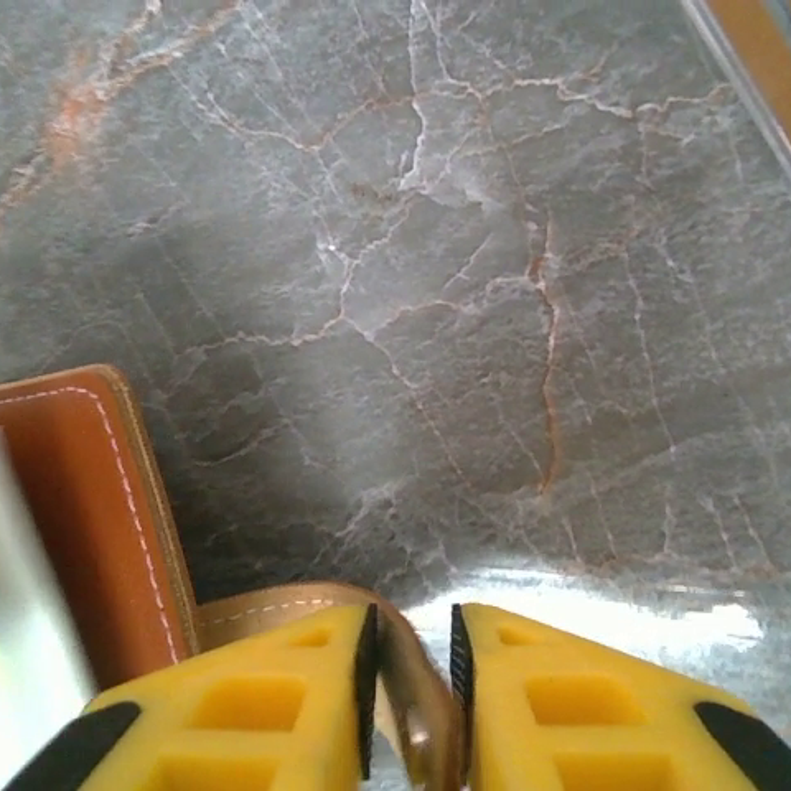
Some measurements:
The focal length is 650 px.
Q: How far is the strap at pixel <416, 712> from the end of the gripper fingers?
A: 1.2 cm
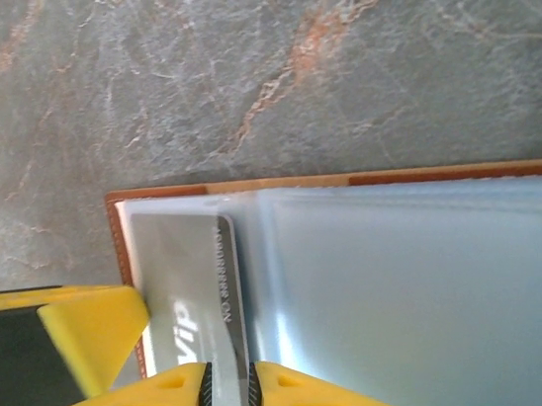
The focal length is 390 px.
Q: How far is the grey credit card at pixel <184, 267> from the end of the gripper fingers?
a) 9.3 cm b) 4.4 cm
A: b
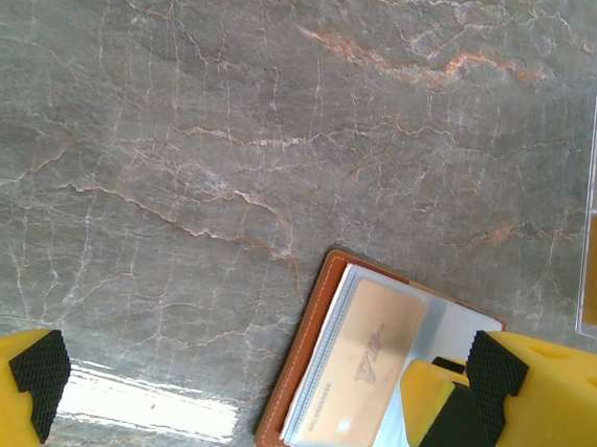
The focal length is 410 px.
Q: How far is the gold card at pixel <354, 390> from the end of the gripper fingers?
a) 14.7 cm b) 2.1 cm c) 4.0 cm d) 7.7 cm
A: a
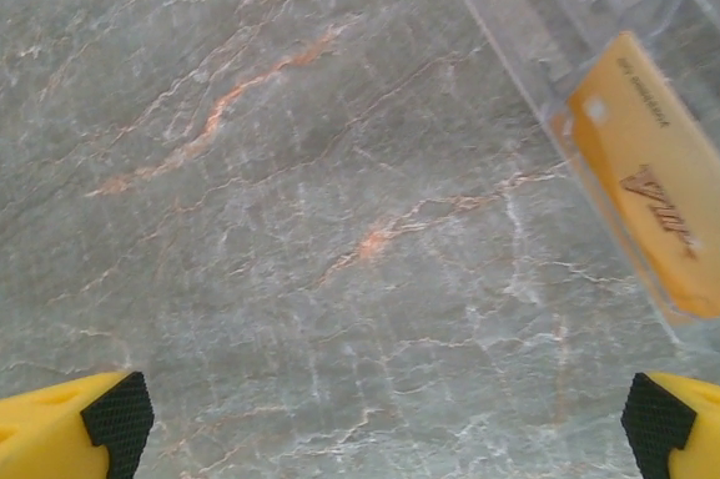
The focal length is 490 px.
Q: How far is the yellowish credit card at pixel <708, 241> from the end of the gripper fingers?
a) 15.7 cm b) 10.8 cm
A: b
